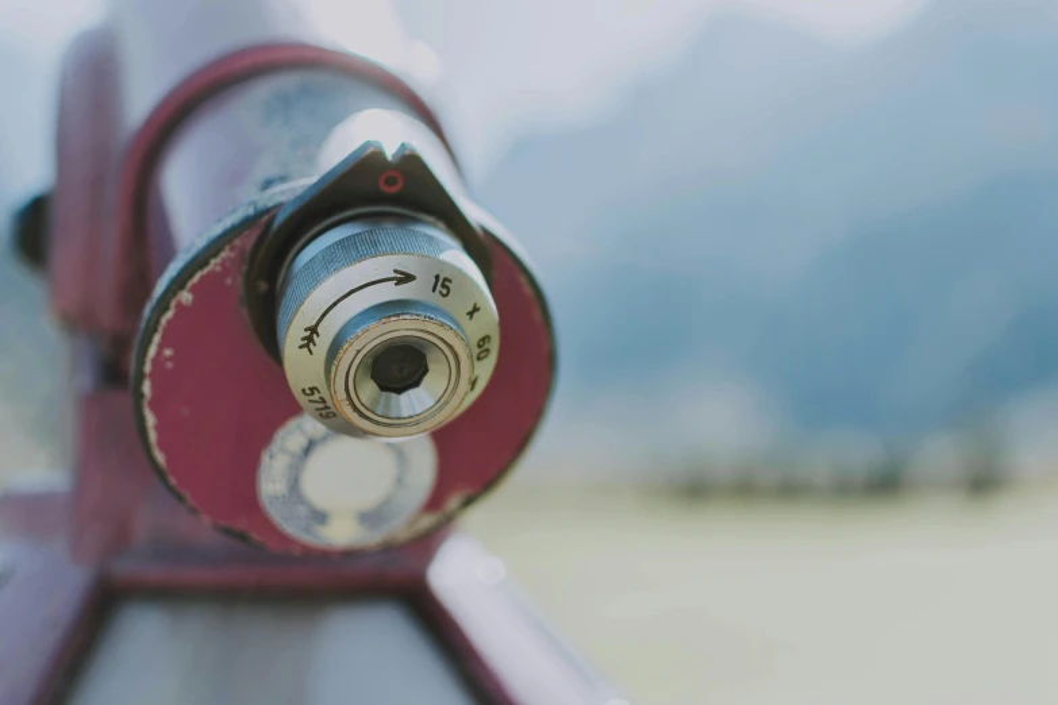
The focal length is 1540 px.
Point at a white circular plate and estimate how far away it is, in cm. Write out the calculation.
Location: (342, 485)
Edge pixels: (257, 481), (433, 488)
Size in the image = sqrt((433 - 257)^2 + (488 - 481)^2) = 176 px
True size: about 4.7 cm
Distance from the camera = focal length * true size / size in the image = 1540 * 4.7 / 176 = 41.1 cm
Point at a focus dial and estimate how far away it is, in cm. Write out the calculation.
Location: (385, 328)
Edge pixels: (307, 245), (464, 407)
Size in the image = sqrt((464 - 307)^2 + (407 - 245)^2) = 226 px
True size: about 5.0 cm
Distance from the camera = focal length * true size / size in the image = 1540 * 5.0 / 226 = 34.1 cm
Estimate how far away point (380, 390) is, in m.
0.346
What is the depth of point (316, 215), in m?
0.362
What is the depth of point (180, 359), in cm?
38.9
